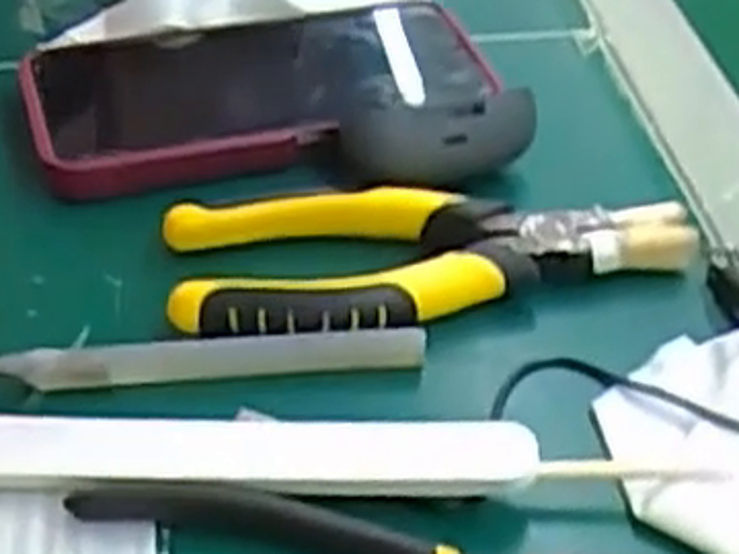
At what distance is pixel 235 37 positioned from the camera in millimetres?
533

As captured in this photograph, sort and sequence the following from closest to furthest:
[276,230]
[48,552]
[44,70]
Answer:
[48,552] → [276,230] → [44,70]

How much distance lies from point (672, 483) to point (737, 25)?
512mm

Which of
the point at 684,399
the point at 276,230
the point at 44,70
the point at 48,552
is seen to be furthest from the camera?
the point at 44,70

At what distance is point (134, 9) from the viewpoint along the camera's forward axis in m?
0.552

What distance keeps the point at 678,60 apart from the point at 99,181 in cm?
24.5

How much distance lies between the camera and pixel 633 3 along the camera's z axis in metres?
0.584

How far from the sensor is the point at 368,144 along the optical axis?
18.93 inches

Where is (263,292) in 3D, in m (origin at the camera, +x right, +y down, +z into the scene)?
(-0.031, 0.005, 0.419)

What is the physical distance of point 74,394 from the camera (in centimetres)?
40.0

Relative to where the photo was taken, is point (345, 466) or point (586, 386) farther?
point (586, 386)

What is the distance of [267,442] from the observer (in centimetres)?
37.8

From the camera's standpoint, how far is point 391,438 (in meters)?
0.375

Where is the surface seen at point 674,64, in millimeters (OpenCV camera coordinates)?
(126, -88, 568)

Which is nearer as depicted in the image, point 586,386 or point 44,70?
point 586,386

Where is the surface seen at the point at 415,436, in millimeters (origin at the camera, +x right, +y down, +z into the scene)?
(13, 43, 374)

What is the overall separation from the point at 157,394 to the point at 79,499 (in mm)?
45

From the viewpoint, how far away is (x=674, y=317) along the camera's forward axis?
0.448 metres

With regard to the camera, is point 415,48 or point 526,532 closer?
point 526,532

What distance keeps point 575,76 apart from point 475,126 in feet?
0.270

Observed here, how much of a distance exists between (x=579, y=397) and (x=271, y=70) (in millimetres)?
192

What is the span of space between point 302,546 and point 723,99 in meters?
0.296

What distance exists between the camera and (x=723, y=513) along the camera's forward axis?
36.7 centimetres
